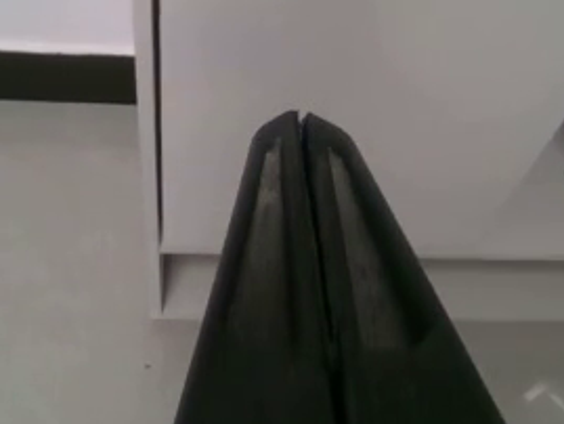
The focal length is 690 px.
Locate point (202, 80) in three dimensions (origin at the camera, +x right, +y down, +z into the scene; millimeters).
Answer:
(-46, -74, 378)

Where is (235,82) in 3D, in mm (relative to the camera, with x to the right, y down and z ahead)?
(-28, -73, 382)

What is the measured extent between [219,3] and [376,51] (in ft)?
0.304

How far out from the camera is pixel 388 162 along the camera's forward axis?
1.502 ft

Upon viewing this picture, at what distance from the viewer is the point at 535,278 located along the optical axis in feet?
2.318

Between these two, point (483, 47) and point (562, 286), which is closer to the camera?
point (483, 47)

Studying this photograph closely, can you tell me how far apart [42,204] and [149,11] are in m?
0.411

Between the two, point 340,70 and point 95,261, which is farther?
point 95,261

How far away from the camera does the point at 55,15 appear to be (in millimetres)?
667

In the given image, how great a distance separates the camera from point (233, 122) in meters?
0.410

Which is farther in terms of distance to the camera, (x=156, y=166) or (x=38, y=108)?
(x=38, y=108)

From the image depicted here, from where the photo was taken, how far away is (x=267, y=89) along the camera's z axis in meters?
0.390

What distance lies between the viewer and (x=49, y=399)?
59.8 centimetres

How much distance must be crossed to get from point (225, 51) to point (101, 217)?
374 millimetres

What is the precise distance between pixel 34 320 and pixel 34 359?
0.038 m

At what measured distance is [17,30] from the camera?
26.63 inches

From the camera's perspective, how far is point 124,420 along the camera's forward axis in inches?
23.62

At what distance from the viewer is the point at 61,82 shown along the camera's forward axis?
726 millimetres

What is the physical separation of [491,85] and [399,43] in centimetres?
7.0

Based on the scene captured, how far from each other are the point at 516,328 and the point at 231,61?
0.476m

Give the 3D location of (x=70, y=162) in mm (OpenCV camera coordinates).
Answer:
(-228, -53, 714)
